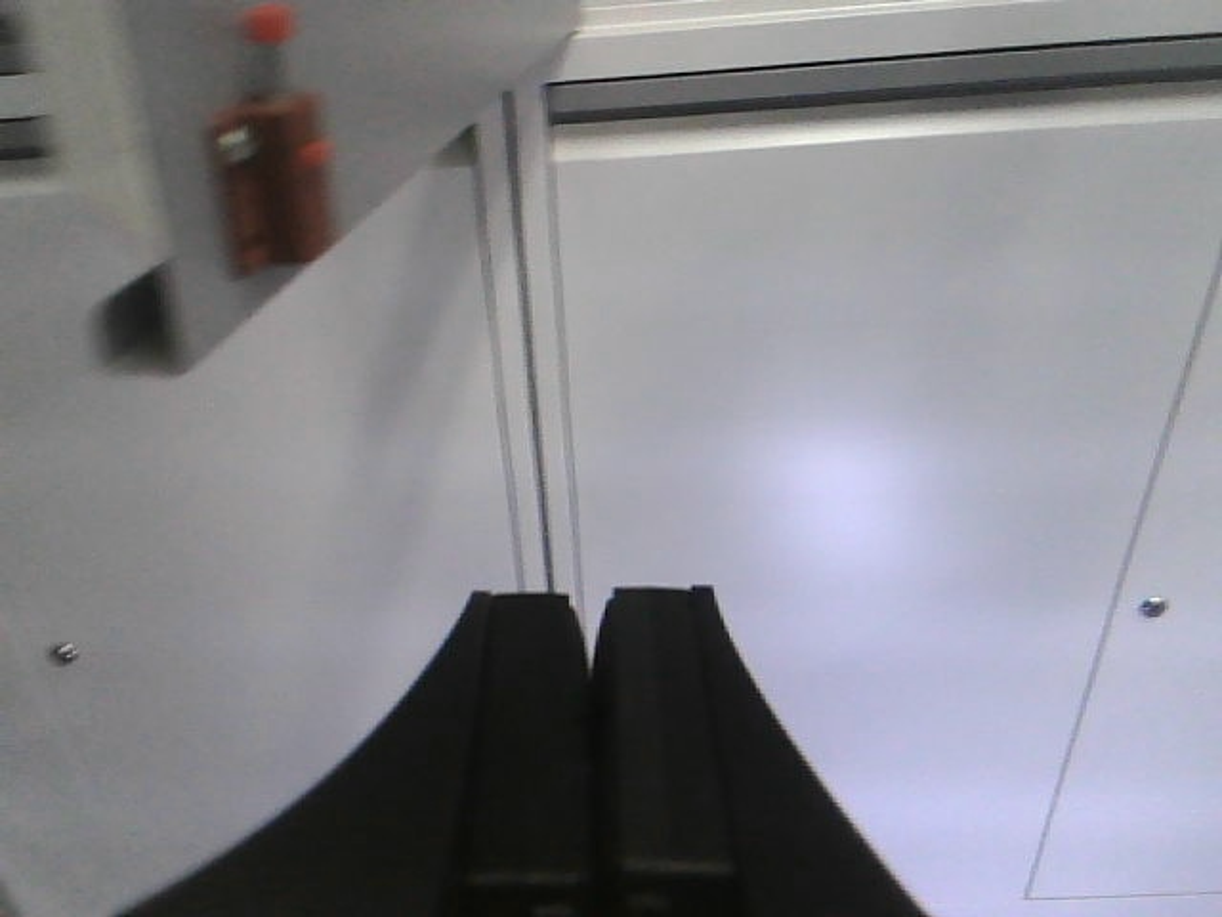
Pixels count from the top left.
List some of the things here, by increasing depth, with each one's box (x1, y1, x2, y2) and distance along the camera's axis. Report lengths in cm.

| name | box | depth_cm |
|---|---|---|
| white cabinet | [542, 90, 1222, 917] | 61.9 |
| white cabinet | [0, 149, 521, 917] | 72.5 |
| white cabinet | [1035, 304, 1222, 909] | 81.2 |

